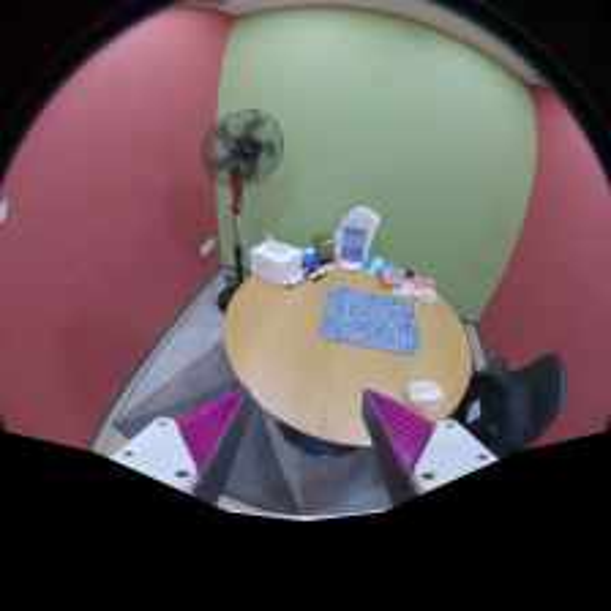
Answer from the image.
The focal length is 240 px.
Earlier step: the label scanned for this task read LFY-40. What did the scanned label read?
The scanned label read LFY-40.
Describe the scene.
A round wooden table stands in the corner of a small room with red and green walls, holding a patterned mat, a white tissue box, a mouse and various small items. A standing fan is behind it to the left, and a dark chair with a black bag is on the right. Two gripper fingers with purple ribbed pads reach in from the bottom.
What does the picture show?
It shows a gripper facing a wooden table with assorted items in a small room with colourful walls.
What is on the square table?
The table is actually round, and it holds a patterned mat, a white box, a mouse and other small items.
So which is further, the white box at pixel (276,260) or the green wall at pixel (410,124)?
The green wall.
Work out which of the surface at (132,282) and the blue patterned mat at pixel (369,323) is closer to the camera.
The blue patterned mat at pixel (369,323).
